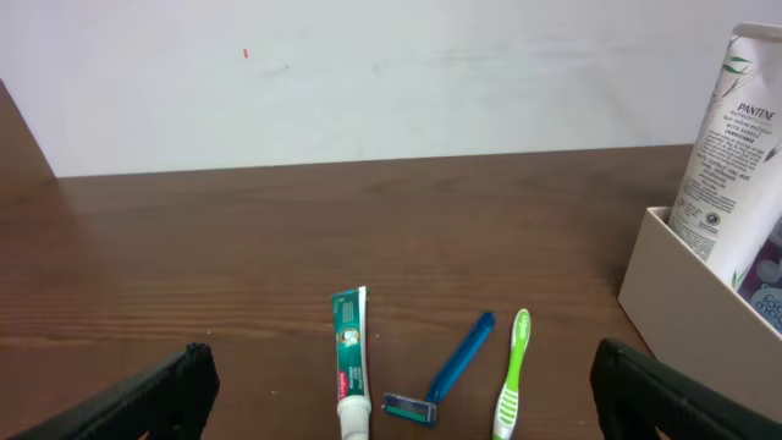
Direction to move the gripper sideways, away from the toothbrush @ (506, 414): left.
From the Pantene tube @ (726, 212), the jaws are off to the left as seen in the photo.
The way the toothbrush @ (506, 414) must go, vertically in the frame, to land at the Pantene tube @ (726, 212) is up.
